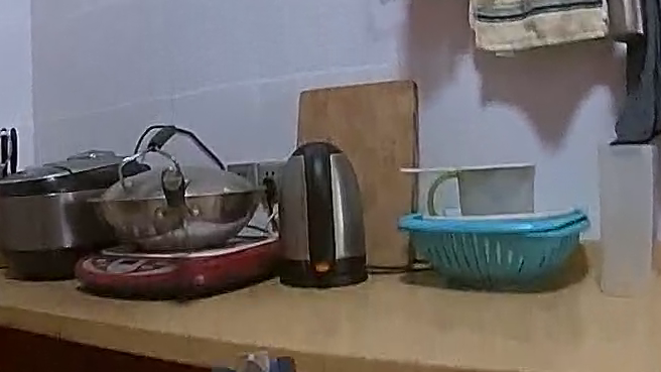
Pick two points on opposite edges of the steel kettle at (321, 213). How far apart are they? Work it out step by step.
Physical span ≈ 13.5 cm
Opposite edges: (279, 214), (362, 213)
Apparent span = √((362 - 279)² + (214 - 213)²) = 83 px
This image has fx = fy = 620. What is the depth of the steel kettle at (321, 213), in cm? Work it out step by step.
Depth = focal length × physical span / apparent span = 620 × 13.5 / 83 = 100.8 cm
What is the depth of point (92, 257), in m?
1.103
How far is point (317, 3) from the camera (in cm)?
123.5
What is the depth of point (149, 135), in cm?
152.1
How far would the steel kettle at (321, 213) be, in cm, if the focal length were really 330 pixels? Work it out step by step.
Depth = focal length × physical span / apparent span = 330 × 13.5 / 83 = 53.7 cm
